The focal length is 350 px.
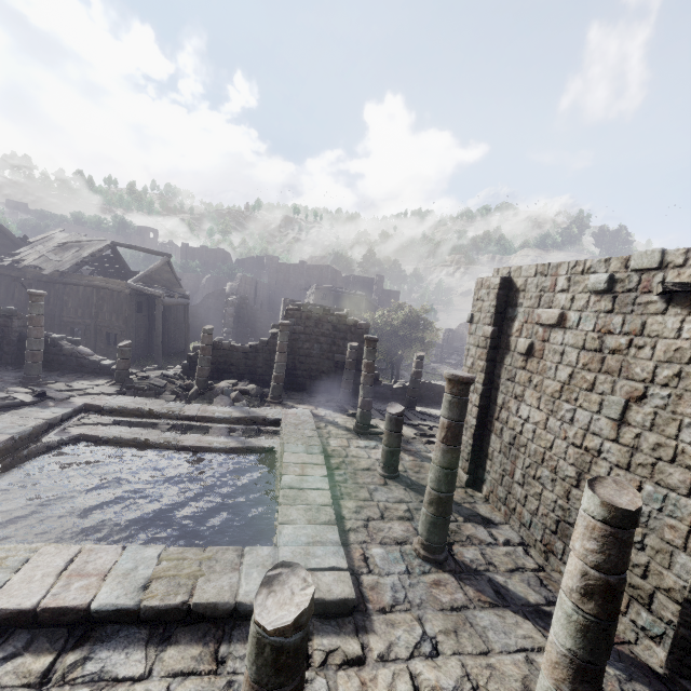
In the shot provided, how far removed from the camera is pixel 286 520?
731 centimetres

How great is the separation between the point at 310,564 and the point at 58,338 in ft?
59.1

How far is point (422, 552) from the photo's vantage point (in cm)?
723

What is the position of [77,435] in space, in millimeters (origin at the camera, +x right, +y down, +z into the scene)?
(-8639, 2903, 11125)

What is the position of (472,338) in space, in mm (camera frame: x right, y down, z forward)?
(4096, -227, 11156)

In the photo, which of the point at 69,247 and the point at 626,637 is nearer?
the point at 626,637

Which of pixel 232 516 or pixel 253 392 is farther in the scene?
pixel 253 392

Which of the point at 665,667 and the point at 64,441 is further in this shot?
the point at 64,441

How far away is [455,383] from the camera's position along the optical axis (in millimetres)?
6977

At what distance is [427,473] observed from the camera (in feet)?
37.1

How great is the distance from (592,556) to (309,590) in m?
3.03

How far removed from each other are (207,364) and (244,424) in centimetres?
407

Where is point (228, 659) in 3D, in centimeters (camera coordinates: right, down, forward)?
(-158, 423, 466)

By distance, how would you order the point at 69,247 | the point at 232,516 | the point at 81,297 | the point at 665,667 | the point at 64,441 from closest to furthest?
the point at 665,667
the point at 232,516
the point at 64,441
the point at 81,297
the point at 69,247

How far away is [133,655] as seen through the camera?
4.52m

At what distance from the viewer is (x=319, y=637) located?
203 inches

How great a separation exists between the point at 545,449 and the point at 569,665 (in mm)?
5118

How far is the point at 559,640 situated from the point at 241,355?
17.2 meters

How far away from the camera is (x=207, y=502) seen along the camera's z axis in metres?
8.52

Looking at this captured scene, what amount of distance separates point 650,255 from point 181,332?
3402 cm

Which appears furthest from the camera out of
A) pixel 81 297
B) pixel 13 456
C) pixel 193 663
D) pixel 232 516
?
pixel 81 297

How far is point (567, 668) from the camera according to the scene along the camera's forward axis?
12.5ft

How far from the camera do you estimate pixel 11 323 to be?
16297 mm
